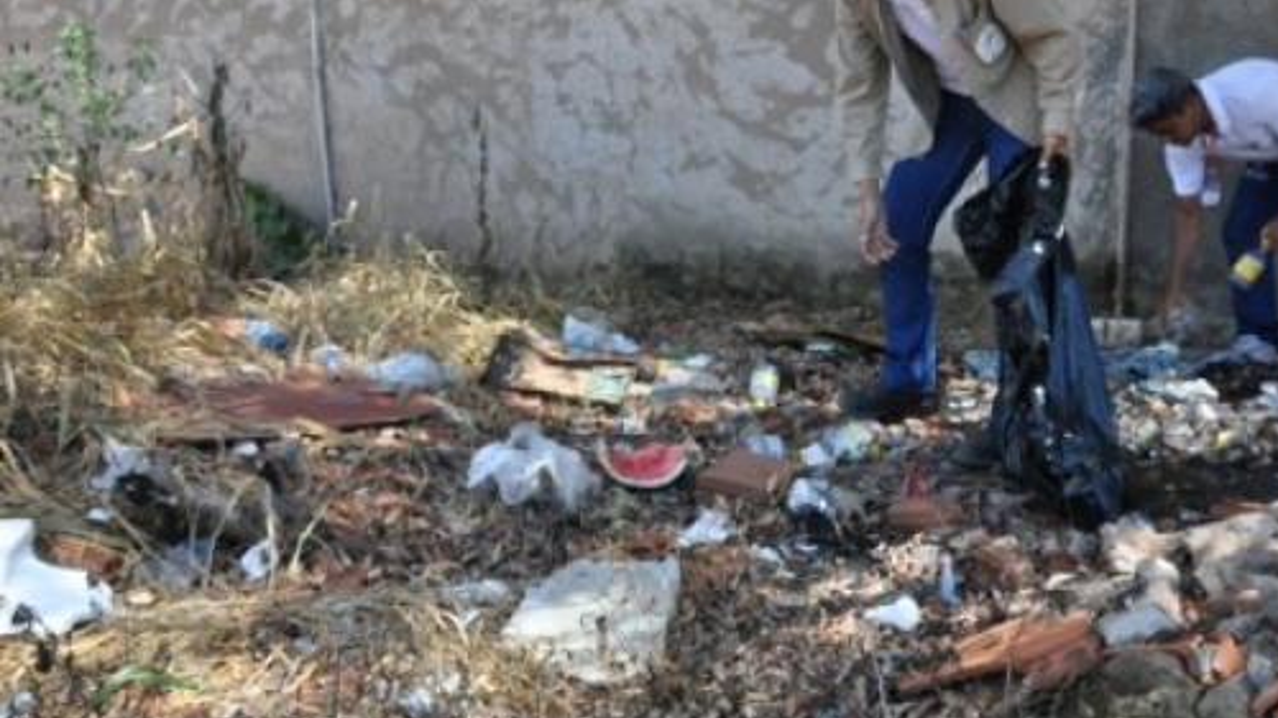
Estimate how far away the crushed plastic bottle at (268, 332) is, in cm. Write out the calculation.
Endpoints: (240, 322), (289, 344)
Real size ≈ 17.0 cm
Size in pixels = √((289 − 240)² + (344 − 322)²) = 54 px
Focal length ≈ 1450 px
Distance from the camera = focal length × real size ÷ size in pixels = 1450 × 17.0 ÷ 54 = 456.5 cm
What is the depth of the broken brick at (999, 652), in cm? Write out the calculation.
Endpoints: (905, 677), (1097, 660)
Real size ≈ 34.2 cm
Size in pixels = √((1097 − 905)² + (677 − 660)²) = 193 px
Distance from the camera = focal length × real size ÷ size in pixels = 1450 × 34.2 ÷ 193 = 256.9 cm
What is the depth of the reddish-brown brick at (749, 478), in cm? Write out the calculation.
Endpoints: (699, 472), (782, 491)
Real size ≈ 20.2 cm
Size in pixels = √((782 − 699)² + (491 − 472)²) = 85 px
Distance from the camera = focal length × real size ÷ size in pixels = 1450 × 20.2 ÷ 85 = 344.6 cm
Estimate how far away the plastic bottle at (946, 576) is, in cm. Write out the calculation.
Endpoints: (946, 552), (950, 605)
Real size ≈ 10.7 cm
Size in pixels = √((950 − 946)² + (605 − 552)²) = 53 px
Distance from the camera = focal length × real size ÷ size in pixels = 1450 × 10.7 ÷ 53 = 292.7 cm
